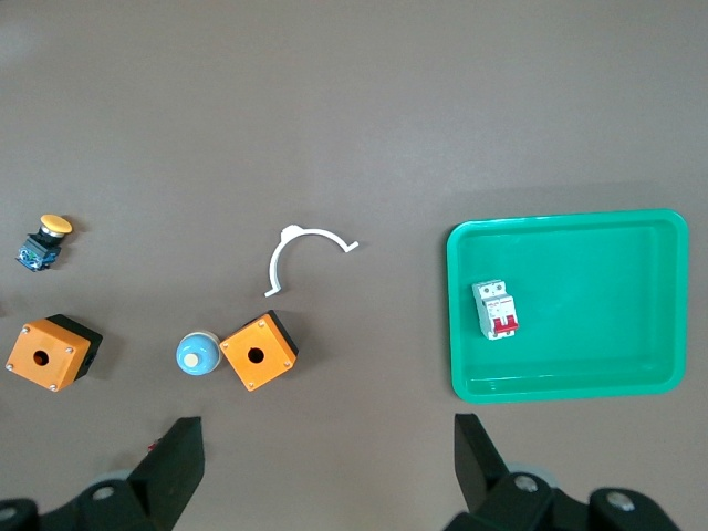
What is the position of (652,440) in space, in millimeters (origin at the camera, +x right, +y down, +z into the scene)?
(451, 265, 647)

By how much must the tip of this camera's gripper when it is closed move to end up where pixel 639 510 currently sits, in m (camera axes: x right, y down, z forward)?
(0.072, -0.007, -0.073)

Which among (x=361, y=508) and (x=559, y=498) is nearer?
(x=559, y=498)

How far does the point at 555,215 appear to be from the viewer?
0.595 metres

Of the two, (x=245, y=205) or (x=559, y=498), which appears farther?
(x=245, y=205)

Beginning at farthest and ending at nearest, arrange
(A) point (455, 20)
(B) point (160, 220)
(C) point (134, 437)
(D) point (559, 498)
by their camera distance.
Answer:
(C) point (134, 437)
(B) point (160, 220)
(A) point (455, 20)
(D) point (559, 498)

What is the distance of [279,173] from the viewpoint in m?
0.605

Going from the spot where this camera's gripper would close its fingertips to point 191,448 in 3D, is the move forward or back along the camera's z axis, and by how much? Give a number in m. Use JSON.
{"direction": "back", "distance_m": 0.024}

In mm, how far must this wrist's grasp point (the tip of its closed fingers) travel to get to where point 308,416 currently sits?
520

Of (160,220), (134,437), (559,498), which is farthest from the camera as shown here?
(134,437)

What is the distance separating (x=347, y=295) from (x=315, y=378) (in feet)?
0.446

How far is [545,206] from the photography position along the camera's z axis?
606 mm

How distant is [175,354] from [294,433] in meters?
0.217

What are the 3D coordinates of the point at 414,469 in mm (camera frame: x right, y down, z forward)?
(89, 314, 660)

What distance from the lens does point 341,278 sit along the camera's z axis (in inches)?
24.54

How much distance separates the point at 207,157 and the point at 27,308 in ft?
1.175

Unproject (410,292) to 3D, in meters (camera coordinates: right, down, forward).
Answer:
(0.079, 0.037, 0.624)

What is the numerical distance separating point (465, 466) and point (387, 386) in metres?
0.523

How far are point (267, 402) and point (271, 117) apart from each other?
0.418 meters

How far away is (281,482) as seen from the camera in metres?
0.666

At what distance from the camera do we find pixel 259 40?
0.583 m

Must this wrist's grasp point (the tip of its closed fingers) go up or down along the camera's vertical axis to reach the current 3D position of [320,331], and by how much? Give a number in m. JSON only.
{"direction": "down", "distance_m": 0.035}

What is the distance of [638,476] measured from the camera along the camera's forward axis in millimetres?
655

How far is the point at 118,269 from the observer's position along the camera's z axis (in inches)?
24.66

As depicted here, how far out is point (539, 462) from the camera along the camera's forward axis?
65.5cm

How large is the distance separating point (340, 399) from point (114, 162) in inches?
18.79

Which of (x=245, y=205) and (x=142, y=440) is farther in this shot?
(x=142, y=440)
